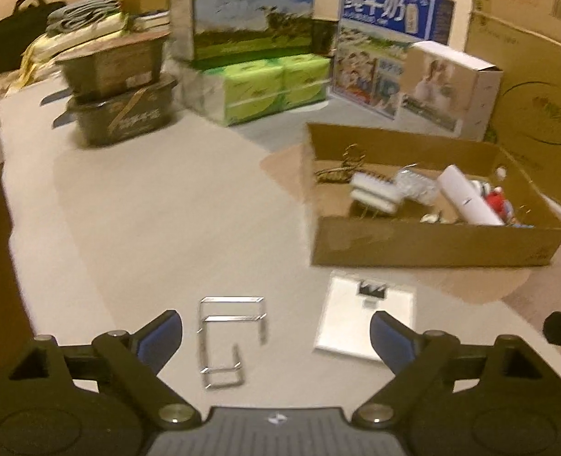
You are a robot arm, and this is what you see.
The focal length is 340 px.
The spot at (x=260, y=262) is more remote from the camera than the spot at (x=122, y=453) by 30.1 cm.
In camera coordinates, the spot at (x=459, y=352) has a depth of 8.2 cm.
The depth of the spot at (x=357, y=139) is 47.2 cm.
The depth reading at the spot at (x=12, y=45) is 87.6 cm.
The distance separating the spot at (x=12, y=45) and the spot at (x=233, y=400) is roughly 147.7 cm.
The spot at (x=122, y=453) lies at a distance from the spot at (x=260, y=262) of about 30.1 cm.
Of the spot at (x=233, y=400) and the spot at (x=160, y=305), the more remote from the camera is the spot at (x=160, y=305).
